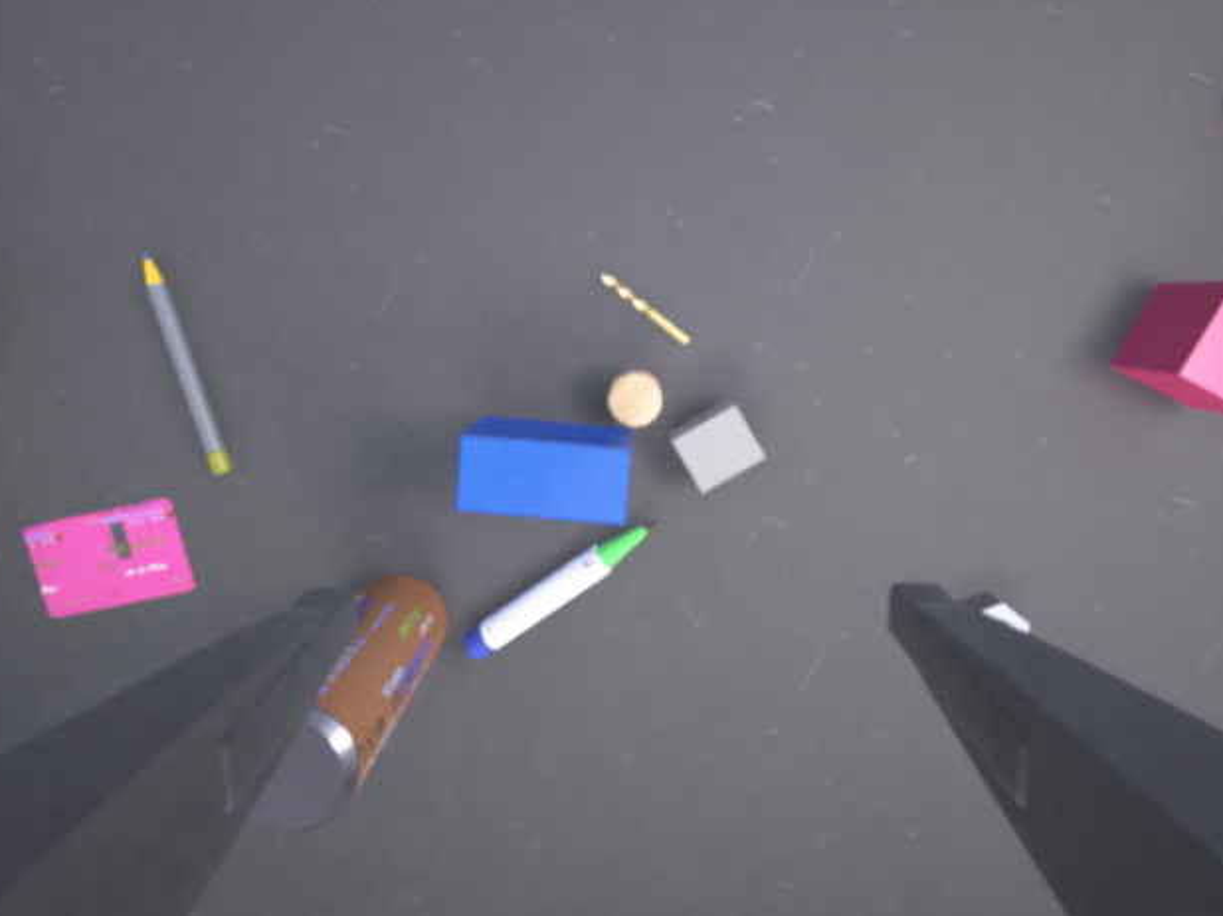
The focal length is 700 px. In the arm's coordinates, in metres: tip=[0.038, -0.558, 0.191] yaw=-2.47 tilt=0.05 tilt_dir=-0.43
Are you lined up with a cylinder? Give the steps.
Cylinder: at (634, 398)
Going straight down, the gripper lands at: (631, 397)
Gap right in the image ≈ 0.001 m
Gap up in the image ≈ 0.000 m
Image right, in the arm's axes = (cos(yaw), sin(yaw)) = (cos(-2.47), sin(-2.47)) = (-0.783, -0.622)
Image up, in the arm's axes = (-sin(yaw), cos(yaw)) = (0.622, -0.783)
Move = gap right × image right + gap up × image up = 0.001 × (-0.783, -0.622) + 0.000 × (0.622, -0.783) = (-0.001, -0.001) m
New position = tip + move = (0.038, -0.558) + (-0.001, -0.001) = (0.037, -0.559) m
Length of the move = √((-0.001)² + (-0.001)²) = 0.001 m
Lined up (within 0.02 m)? 0.001 < 0.02, so yes
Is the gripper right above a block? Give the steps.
Block: at (545, 469)
Going straight down, the gripper lands at: (631, 397)
Gap right in the image ≈ -0.039 m
Gap up in the image ≈ -0.029 m
Image right, in the arm's axes = (cos(yaw), sin(yaw)) = (cos(-2.47), sin(-2.47)) = (-0.783, -0.622)
Image up, in the arm's axes = (-sin(yaw), cos(yaw)) = (0.622, -0.783)
Move = gap right × image right + gap up × image up = -0.039 × (-0.783, -0.622) + (-0.029) × (0.622, -0.783) = (0.012, 0.047) m
New position = tip + move = (0.038, -0.558) + (0.012, 0.047) = (0.050, -0.511) m
Length of the move = √(0.012² + 0.047²) = 0.049 m
Lined up (within 0.02 m)? 0.049 ≥ 0.02, so no
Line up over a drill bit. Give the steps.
Drill bit: at (652, 313)
Going straight down, the gripper lands at: (631, 397)
Gap right in the image ≈ 0.011 m
Gap up in the image ≈ 0.043 m
Image right, in the arm's axes = (cos(yaw), sin(yaw)) = (cos(-2.47), sin(-2.47)) = (-0.783, -0.622)
Image up, in the arm's axes = (-sin(yaw), cos(yaw)) = (0.622, -0.783)
Move = gap right × image right + gap up × image up = 0.011 × (-0.783, -0.622) + 0.043 × (0.622, -0.783) = (0.018, -0.041) m
New position = tip + move = (0.038, -0.558) + (0.018, -0.041) = (0.056, -0.599) m
Length of the move = √(0.018² + (-0.041)²) = 0.045 m
Lined up before the move (within 0.02 m)? 0.045 ≥ 0.02, so no
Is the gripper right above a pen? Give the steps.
Pen: at (187, 368)
Going straight down, the gripper lands at: (631, 397)
Gap right in the image ≈ -0.236 m
Gap up in the image ≈ 0.015 m
Image right, in the arm's axes = (cos(yaw), sin(yaw)) = (cos(-2.47), sin(-2.47)) = (-0.783, -0.622)
Image up, in the arm's axes = (-sin(yaw), cos(yaw)) = (0.622, -0.783)
Move = gap right × image right + gap up × image up = -0.236 × (-0.783, -0.622) + 0.015 × (0.622, -0.783) = (0.194, 0.135) m
New position = tip + move = (0.038, -0.558) + (0.194, 0.135) = (0.232, -0.423) m
Length of the move = √(0.194² + 0.135²) = 0.236 m
Lined up (within 0.02 m)? 0.236 ≥ 0.02, so no
